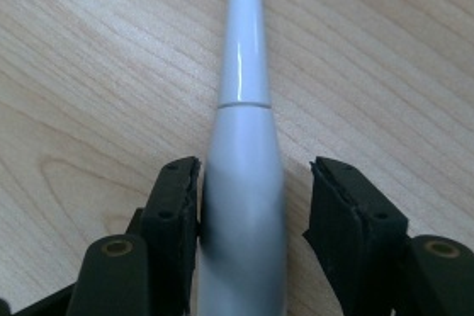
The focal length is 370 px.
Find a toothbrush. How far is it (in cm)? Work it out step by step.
Position in the image: (243, 262)
Opposite edges: (207, 162), (280, 164)
Span in pixels = sqrt((280 - 207)^2 + (164 - 162)^2) = 73 px
True span: about 1.8 cm
Distance from the camera = focal length * true span / span in pixels = 370 * 1.8 / 73 = 9.1 cm
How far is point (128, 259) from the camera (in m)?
0.065
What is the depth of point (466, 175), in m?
0.117
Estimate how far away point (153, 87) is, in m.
0.120
